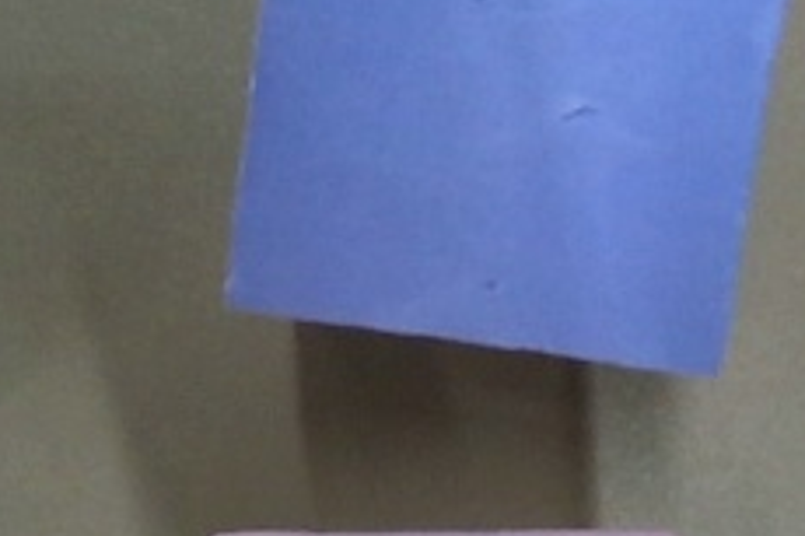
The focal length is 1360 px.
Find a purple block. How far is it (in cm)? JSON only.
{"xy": [523, 8], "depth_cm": 15.2}
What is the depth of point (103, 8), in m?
0.211
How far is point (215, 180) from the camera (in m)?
0.215
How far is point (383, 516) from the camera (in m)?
0.225
